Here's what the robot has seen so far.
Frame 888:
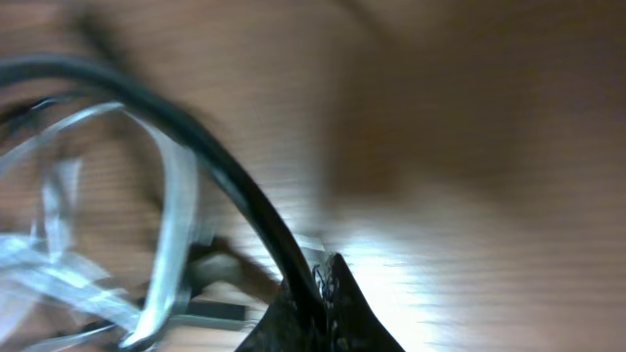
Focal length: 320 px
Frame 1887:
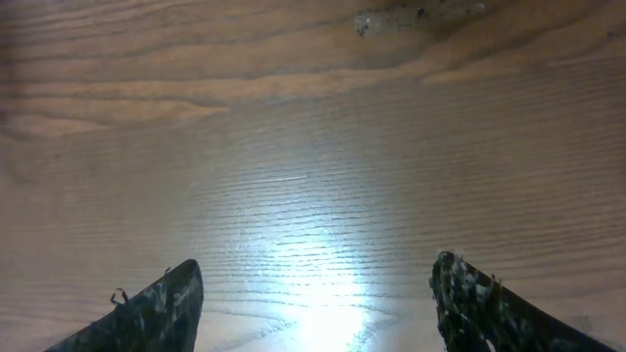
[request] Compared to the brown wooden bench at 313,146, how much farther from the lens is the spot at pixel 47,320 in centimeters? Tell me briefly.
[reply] Roughly 7.5 centimetres.
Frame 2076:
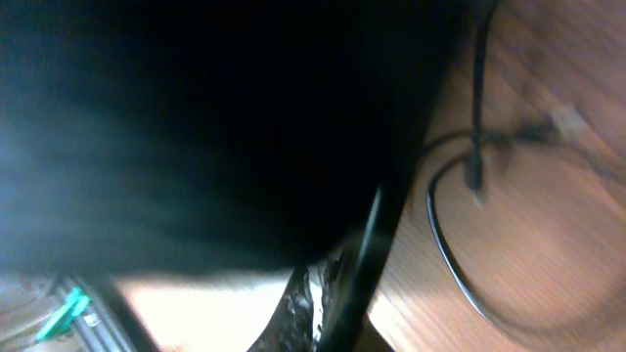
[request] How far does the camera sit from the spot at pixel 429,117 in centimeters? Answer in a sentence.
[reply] The depth is 23.7 centimetres.
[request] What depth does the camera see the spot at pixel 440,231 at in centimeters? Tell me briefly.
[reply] 23.4 centimetres from the camera.
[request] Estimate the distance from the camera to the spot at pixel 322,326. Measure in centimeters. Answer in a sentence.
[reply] I'd say 6.4 centimetres.
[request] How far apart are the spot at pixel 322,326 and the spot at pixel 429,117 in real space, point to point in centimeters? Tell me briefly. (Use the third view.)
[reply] About 20.7 centimetres.
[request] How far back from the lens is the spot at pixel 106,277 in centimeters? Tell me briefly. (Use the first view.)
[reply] Roughly 15.0 centimetres from the viewpoint.
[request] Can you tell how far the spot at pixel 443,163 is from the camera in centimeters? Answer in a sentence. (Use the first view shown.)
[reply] It's 11.6 centimetres away.
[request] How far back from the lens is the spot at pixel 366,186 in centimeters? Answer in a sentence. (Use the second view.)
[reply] The camera is 23.5 centimetres from the spot at pixel 366,186.
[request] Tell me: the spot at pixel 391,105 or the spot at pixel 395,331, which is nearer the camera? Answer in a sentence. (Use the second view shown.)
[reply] The spot at pixel 391,105 is closest.
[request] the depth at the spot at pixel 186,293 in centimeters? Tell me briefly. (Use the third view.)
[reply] 33.0 centimetres or so.
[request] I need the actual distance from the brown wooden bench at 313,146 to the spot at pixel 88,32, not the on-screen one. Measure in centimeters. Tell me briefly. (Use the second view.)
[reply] About 19.4 centimetres apart.
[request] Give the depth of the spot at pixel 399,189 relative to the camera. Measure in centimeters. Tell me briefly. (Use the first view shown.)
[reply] 12.0 centimetres, roughly.
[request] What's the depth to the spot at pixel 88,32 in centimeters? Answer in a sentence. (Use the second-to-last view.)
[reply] That's 24.1 centimetres.
